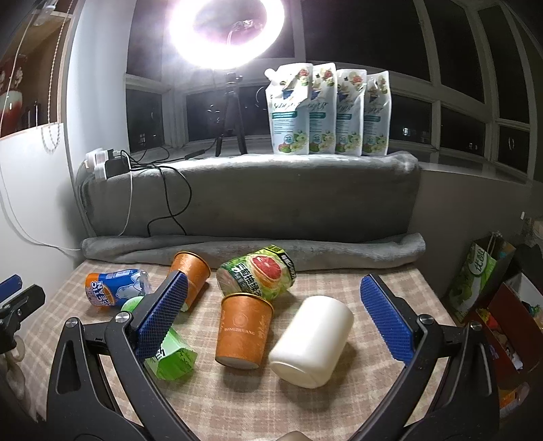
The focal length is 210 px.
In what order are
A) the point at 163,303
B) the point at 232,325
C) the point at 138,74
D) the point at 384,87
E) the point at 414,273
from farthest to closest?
1. the point at 138,74
2. the point at 384,87
3. the point at 414,273
4. the point at 232,325
5. the point at 163,303

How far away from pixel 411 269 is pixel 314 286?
8.10 inches

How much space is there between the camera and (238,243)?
39.1 centimetres

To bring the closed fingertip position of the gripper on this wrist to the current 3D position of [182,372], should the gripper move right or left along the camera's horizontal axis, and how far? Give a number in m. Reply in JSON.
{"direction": "left", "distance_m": 0.113}

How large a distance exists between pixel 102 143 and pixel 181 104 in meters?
0.64

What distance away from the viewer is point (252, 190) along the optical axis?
0.38 m

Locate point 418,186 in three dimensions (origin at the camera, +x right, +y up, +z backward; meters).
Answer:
(0.304, 0.058, -0.357)

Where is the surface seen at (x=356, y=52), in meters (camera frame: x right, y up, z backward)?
(0.477, 0.920, -0.849)

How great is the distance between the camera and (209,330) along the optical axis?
0.27m

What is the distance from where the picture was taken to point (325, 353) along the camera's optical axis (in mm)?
168

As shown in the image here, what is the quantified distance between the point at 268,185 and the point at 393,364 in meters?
0.35

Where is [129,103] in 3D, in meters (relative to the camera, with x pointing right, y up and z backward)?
(-0.638, 0.495, -0.668)

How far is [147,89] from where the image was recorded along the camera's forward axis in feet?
2.44

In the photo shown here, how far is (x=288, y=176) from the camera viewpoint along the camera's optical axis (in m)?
0.37

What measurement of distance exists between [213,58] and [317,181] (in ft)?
1.21

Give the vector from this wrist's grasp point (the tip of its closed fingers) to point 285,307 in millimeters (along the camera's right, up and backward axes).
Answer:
(19, -110, -177)

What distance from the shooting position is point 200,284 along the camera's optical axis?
0.32 m

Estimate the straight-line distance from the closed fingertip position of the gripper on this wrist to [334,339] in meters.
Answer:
0.13

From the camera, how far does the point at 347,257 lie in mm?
359

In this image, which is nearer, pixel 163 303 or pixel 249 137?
pixel 163 303

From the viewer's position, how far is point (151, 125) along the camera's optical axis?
0.92m

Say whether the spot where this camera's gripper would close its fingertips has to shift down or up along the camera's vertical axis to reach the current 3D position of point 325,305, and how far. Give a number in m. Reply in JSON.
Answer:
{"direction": "down", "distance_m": 0.067}

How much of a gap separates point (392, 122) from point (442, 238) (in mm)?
905

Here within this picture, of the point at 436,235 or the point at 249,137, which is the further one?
the point at 249,137

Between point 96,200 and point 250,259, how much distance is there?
0.46m

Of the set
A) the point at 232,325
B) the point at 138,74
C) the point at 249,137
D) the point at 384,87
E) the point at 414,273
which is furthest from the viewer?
the point at 249,137
